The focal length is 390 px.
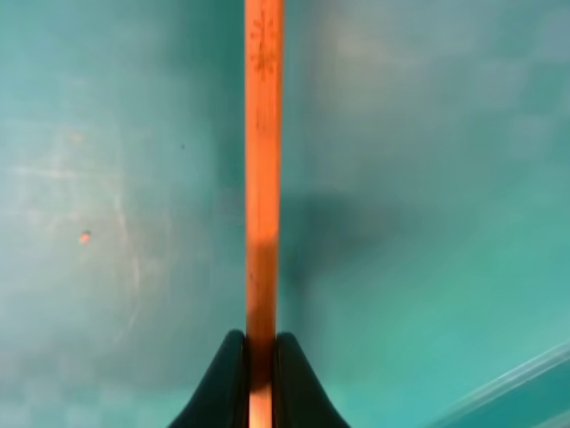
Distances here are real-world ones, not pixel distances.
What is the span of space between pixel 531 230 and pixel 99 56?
126 millimetres

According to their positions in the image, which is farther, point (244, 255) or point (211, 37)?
point (244, 255)

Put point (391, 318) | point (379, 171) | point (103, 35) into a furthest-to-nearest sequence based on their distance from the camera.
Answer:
point (391, 318) → point (379, 171) → point (103, 35)

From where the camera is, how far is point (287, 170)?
0.335 feet

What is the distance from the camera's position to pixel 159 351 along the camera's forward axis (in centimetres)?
12.3

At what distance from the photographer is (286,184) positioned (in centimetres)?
10.4

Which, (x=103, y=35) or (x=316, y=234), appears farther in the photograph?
(x=316, y=234)

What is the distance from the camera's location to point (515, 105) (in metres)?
0.101

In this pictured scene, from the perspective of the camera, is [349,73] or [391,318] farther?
[391,318]

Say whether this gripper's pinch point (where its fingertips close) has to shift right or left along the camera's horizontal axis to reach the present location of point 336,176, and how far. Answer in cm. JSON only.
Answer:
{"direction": "right", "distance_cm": 2.0}

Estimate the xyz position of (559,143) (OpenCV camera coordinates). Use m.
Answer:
(0.073, -0.019, 0.106)

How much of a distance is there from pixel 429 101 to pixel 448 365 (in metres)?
0.092

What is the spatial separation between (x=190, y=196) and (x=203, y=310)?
0.038 meters

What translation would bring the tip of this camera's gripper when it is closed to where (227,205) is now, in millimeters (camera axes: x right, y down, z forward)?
(-9, -37, 10)

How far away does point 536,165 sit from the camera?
0.356 feet

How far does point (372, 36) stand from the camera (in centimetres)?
9.1

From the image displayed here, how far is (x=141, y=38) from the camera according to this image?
86 millimetres

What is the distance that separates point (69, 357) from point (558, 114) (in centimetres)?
15.9

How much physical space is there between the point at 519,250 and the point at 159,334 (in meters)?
0.114

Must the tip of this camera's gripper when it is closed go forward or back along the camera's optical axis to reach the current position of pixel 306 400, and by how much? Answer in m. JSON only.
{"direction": "back", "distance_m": 0.032}

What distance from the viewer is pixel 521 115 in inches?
4.03

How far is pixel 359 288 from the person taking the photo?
120mm

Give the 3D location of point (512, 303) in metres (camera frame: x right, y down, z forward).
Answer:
(0.073, 0.029, 0.128)

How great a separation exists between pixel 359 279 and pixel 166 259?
58 mm

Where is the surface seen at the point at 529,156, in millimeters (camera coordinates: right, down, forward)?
(65, -15, 107)

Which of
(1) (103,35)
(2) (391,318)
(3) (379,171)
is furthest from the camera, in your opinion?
(2) (391,318)

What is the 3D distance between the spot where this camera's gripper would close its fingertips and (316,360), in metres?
0.043
